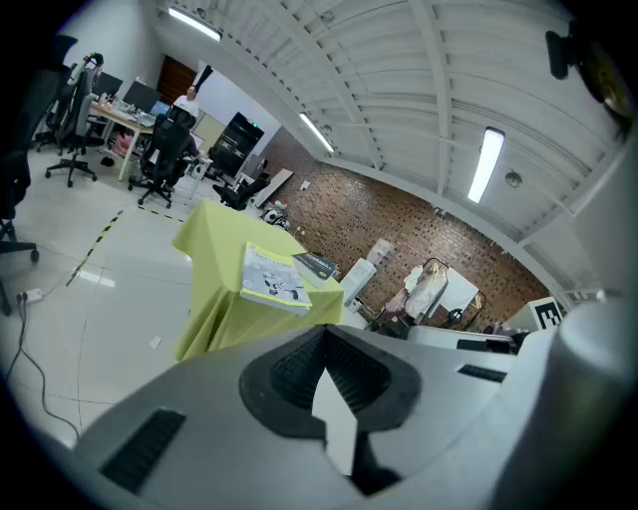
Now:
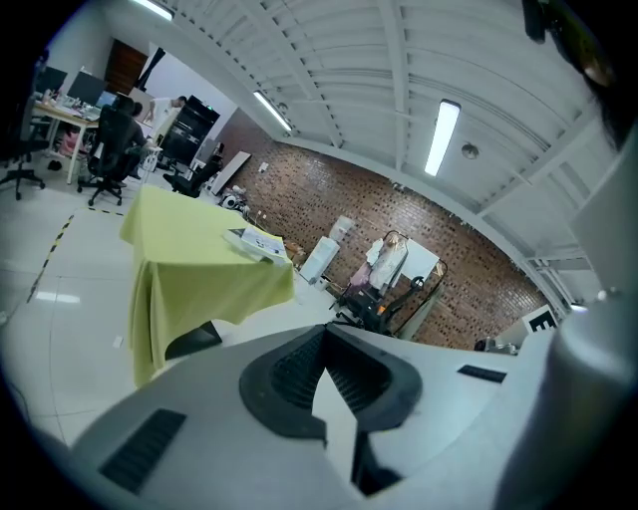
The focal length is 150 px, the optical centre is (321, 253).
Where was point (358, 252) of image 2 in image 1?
[395, 277]
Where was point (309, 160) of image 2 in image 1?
[350, 181]
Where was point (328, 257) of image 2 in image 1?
[364, 279]
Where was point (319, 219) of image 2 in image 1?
[357, 240]
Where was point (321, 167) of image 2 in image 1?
[362, 189]
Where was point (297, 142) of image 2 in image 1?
[339, 163]
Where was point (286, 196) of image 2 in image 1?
[326, 215]
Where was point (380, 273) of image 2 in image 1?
[417, 301]
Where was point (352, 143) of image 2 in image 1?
[393, 166]
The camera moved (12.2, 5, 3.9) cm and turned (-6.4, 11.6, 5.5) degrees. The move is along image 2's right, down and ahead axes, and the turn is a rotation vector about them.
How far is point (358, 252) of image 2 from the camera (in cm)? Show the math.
Match in image 1: (395, 277)
Lens distortion: small
Without the rotation = (395, 277) rotated by (6.4, -11.6, -5.5) degrees = (361, 254)
Disparity in x = 361 - 358 = 3 px, too small to triangulate
Depth: about 277.0 cm
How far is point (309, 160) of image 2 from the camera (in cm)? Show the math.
Match in image 1: (350, 181)
Lens distortion: too large to triangulate
Depth: about 345.7 cm
